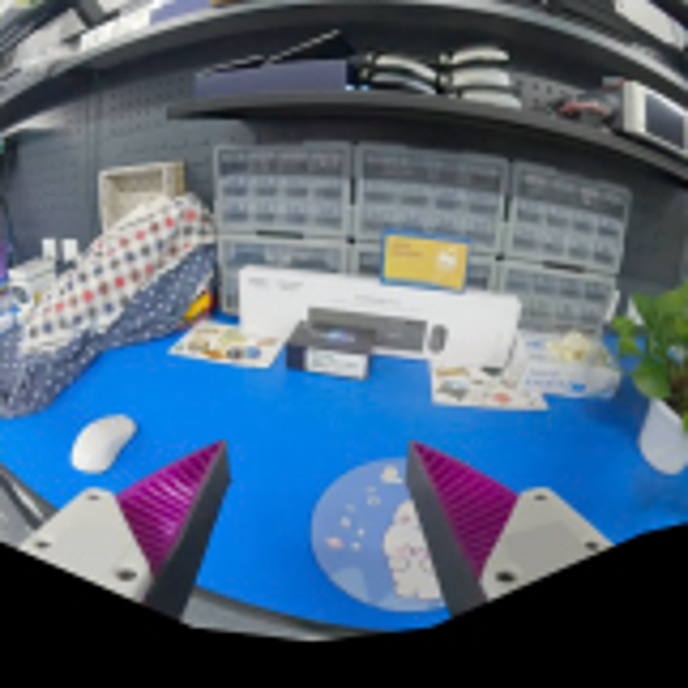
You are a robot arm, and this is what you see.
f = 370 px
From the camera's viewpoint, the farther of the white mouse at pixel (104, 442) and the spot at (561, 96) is the spot at (561, 96).
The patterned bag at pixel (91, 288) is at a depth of 0.586 m.
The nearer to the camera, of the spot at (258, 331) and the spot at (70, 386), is the spot at (70, 386).
